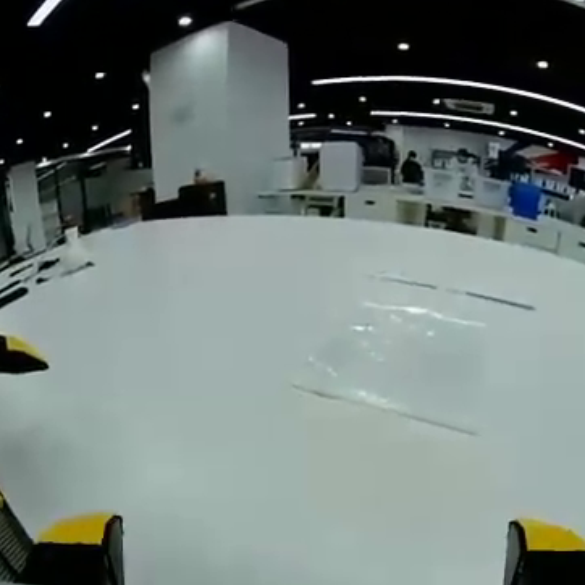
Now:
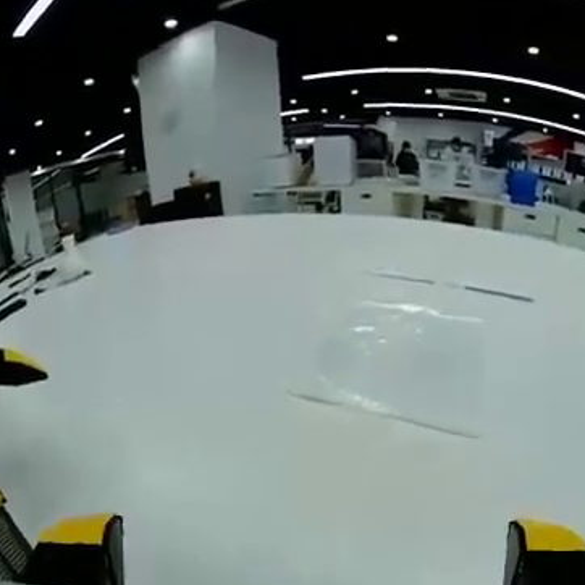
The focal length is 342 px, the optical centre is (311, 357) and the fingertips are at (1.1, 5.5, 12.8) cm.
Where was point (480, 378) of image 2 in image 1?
[481, 380]
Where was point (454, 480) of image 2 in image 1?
[456, 477]
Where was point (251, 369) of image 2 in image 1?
[254, 363]
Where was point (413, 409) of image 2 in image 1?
[416, 406]
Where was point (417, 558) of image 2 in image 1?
[420, 552]
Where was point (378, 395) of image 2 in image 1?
[383, 391]
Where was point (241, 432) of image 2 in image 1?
[244, 424]
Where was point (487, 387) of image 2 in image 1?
[488, 388]
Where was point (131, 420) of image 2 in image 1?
[133, 412]
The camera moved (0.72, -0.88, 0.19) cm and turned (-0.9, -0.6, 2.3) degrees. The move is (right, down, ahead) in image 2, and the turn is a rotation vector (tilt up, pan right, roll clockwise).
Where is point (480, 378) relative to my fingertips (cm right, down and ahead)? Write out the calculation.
In image 1: (481, 380)
Lens distortion: noticeable, but triangulation still works here
Corrected for the turn = (481, 380) rotated by (0.9, 0.6, -2.3) degrees = (486, 368)
Shift in y = 368 - 378 = -10 px
Pixels from centre = 368 - 357 = 11 px
Depth = (focal length * move down - pixels from centre * move ahead) / shift = (342 * (-0.88) - 11 * 0.19) / (-10) = (-300.96 - 2.09) / (-10) = -303.05 / (-10) = 30.3 cm
Right of the camera: about 16.4 cm
Down from the camera: about 2.1 cm
Offset = (right, down, depth) - fingertips = (16.4, 2.1, 30.3) - (1.1, 5.5, 12.8) = (15.3, -3.4, 17.5) cm
Would closing now pinch that exact spot? no
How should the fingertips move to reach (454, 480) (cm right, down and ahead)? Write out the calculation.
In image 1: (456, 477)
Lens distortion: too large to triangulate
Depth by eye: about 20.9 cm
Right of the camera: about 9.8 cm
Down from the camera: about 8.5 cm
Offset = (right, down, depth) - fingertips = (9.8, 8.5, 20.9) - (1.1, 5.5, 12.8) = (8.7, 3.0, 8.1) cm
Would closing now pinch that exact spot? no
